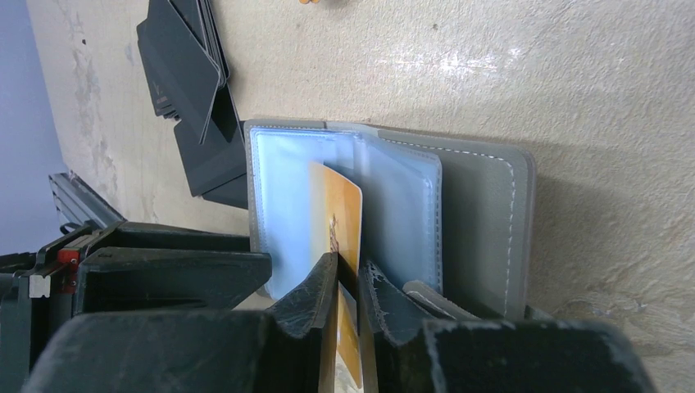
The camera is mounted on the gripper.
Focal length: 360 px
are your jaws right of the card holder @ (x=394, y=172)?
No
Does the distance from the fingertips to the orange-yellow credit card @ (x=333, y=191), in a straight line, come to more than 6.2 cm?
No
